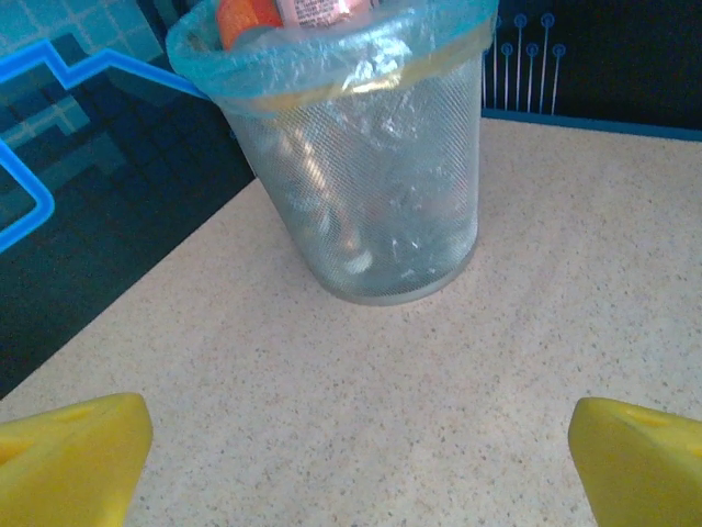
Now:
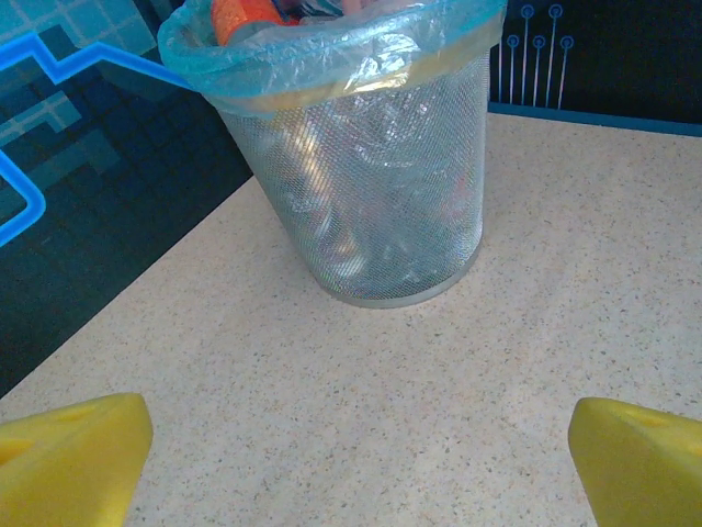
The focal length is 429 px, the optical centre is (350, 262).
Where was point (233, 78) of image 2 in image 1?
[238, 80]
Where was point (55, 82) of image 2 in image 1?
[65, 87]
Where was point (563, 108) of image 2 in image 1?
[556, 113]
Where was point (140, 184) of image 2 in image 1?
[146, 187]
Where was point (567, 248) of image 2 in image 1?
[560, 247]
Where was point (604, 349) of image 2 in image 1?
[595, 342]
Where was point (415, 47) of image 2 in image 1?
[407, 51]
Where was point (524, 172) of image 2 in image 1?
[519, 175]
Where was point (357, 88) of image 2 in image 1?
[353, 89]
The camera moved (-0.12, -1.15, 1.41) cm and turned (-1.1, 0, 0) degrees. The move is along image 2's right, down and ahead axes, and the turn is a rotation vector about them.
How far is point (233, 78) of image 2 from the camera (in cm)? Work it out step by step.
Same point in image 1: (238, 80)
Lens distortion: small
With the camera's turn undone = (238, 80) rotated by (1.1, 0, 0) degrees = (237, 70)
Shift in y = 70 - 78 = -8 px, too small to triangulate
Depth ≈ 25.8 cm
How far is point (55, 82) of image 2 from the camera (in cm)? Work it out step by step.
Same point in image 1: (65, 87)
Lens distortion: small
With the camera's turn undone = (65, 87) rotated by (1.1, 0, 0) degrees = (63, 77)
Shift in x = 63 - 55 = 8 px, too small to triangulate
Depth ≈ 45.9 cm
